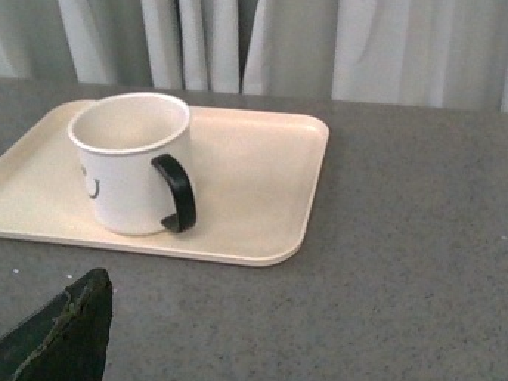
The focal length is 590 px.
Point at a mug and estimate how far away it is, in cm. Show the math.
Pixel: (132, 136)
Endpoints: (128, 94), (135, 234)
Size in pixels = sqrt((135 - 128)**2 + (234 - 94)**2) = 140 px
True size ~ 12.0 cm
Distance from the camera = focal length * true size / size in pixels = 590 * 12.0 / 140 = 50.6 cm
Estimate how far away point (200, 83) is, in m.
0.703
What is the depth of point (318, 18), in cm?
64.8
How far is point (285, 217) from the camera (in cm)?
50.1
